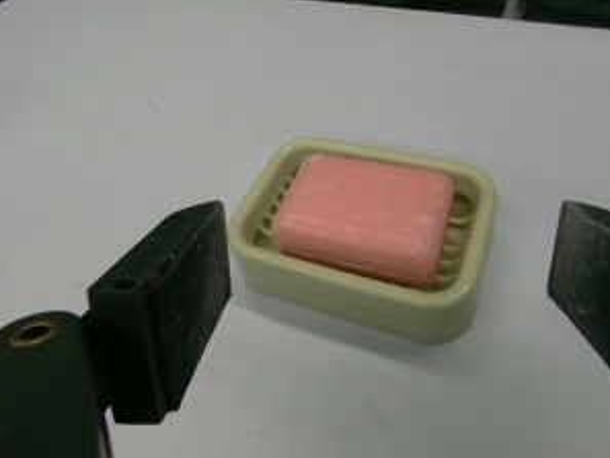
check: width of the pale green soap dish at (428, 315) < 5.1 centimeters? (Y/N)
N
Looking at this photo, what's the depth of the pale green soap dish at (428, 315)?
18.6 centimeters
